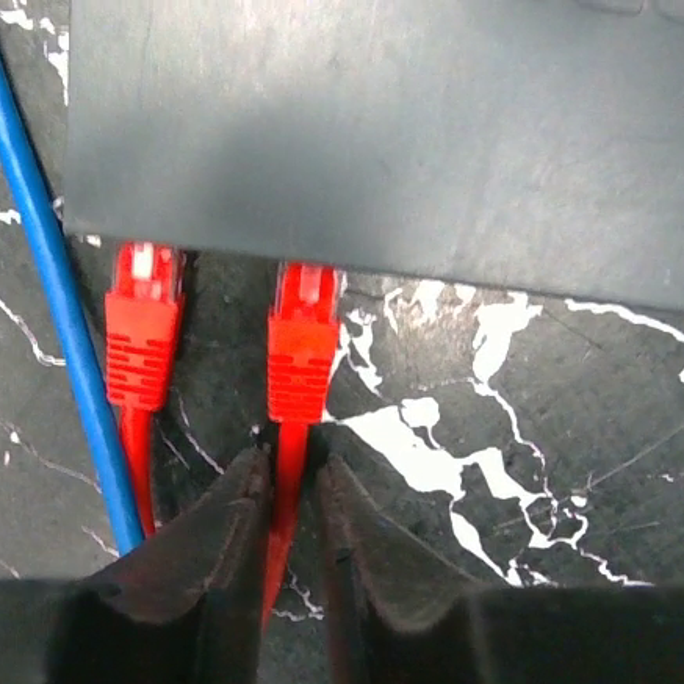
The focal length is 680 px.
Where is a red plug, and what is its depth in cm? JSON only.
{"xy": [144, 301], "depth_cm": 11.9}
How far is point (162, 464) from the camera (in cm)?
15.0
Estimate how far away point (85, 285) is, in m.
0.137
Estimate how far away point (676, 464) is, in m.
0.152
